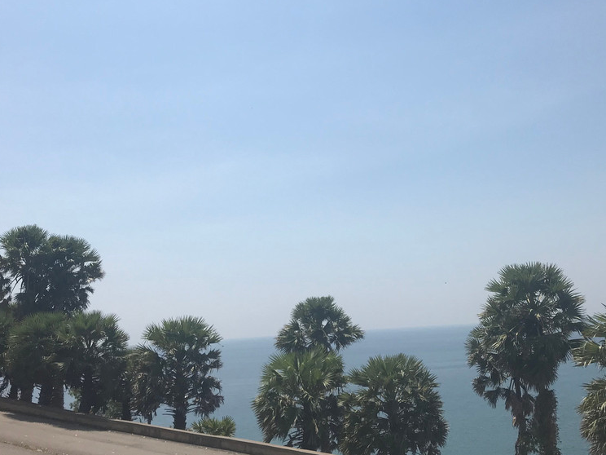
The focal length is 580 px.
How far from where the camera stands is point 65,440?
17.0 meters

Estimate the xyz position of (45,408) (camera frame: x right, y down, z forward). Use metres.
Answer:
(-9.35, 6.57, 21.54)

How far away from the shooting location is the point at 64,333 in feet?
74.7

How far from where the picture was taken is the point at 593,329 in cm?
1233

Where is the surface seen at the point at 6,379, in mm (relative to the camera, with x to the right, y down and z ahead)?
(-12476, 6420, 25061)

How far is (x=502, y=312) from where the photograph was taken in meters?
20.3

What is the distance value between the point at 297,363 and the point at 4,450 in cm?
889

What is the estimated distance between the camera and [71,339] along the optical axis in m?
22.4

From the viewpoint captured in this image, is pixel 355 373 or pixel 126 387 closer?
pixel 355 373

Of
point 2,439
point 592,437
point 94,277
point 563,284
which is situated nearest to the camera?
point 592,437

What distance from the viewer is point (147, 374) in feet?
75.8

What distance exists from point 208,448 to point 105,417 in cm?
503

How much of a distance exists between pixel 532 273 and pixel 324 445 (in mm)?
9295

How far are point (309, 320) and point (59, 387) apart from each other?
14.1 metres

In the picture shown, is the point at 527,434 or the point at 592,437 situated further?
the point at 527,434

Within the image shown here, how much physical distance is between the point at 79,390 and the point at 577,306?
1935cm

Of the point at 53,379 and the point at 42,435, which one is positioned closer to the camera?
the point at 42,435

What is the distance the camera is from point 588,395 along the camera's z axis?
11448 millimetres

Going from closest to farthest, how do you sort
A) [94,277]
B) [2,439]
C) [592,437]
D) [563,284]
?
[592,437] < [2,439] < [563,284] < [94,277]

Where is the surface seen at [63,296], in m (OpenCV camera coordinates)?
(-12.36, 3.58, 30.63)

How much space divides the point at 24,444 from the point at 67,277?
16.0 m

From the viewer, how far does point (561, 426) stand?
5938cm

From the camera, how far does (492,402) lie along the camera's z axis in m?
20.9
